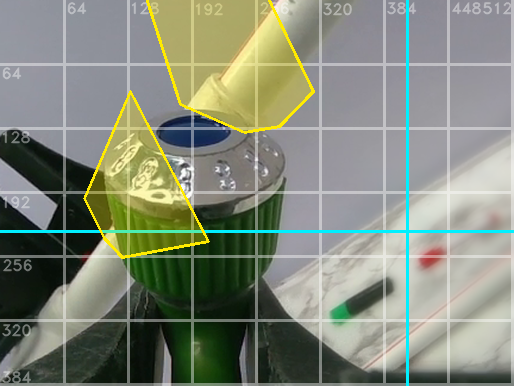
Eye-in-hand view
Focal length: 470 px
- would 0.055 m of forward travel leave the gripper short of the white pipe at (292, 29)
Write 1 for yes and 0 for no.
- 1
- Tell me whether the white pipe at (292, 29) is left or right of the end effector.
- Right.
